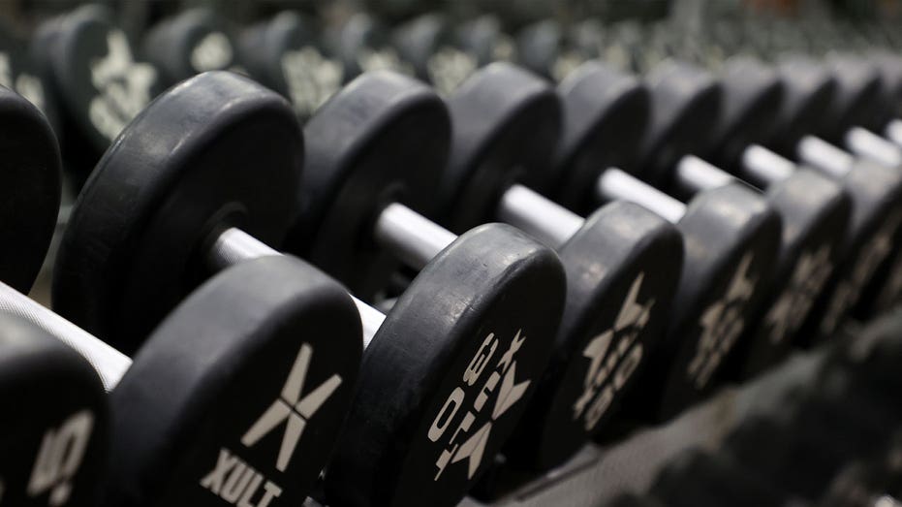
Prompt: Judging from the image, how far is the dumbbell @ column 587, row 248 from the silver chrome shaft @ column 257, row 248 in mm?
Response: approx. 211 mm

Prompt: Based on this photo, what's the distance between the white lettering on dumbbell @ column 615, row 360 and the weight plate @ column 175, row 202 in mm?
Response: approx. 318 mm

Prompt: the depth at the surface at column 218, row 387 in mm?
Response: approx. 676 mm

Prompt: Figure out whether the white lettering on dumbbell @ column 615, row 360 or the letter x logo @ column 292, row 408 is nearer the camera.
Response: the letter x logo

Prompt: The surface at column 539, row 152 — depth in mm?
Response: approx. 1148 mm

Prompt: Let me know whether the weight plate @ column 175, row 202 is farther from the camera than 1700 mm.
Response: no

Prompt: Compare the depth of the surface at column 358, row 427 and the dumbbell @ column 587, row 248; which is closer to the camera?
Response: the surface at column 358, row 427

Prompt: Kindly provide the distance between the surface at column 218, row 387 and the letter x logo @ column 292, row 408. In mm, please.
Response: approx. 57 mm

